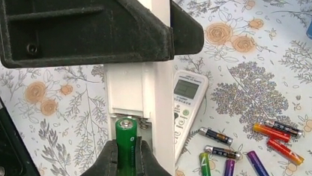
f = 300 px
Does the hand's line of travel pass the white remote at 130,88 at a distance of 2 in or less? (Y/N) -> Y
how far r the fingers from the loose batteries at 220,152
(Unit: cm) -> 24.6
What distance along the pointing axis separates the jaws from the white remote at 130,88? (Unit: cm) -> 1.4
